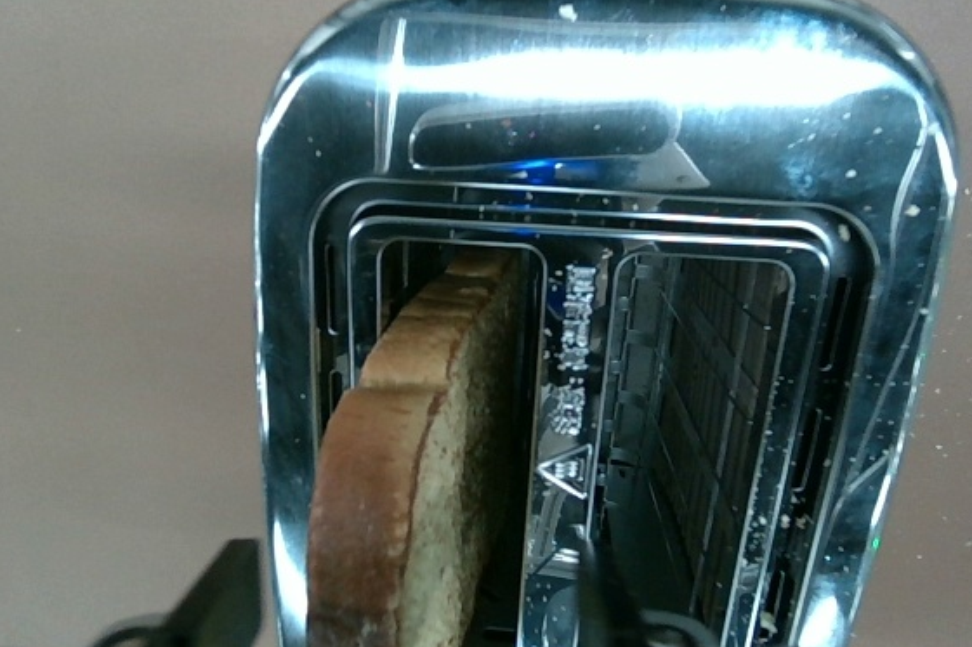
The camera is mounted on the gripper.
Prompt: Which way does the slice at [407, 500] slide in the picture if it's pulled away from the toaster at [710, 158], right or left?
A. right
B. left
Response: B

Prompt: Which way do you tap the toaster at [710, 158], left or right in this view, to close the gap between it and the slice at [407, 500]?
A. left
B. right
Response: A

